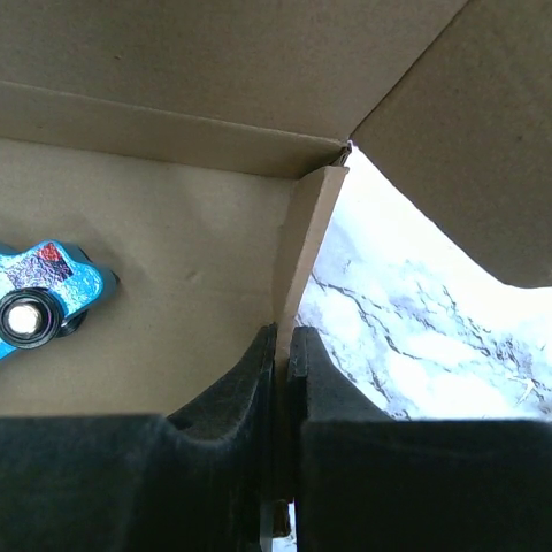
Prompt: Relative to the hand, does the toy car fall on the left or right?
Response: Left, that's it.

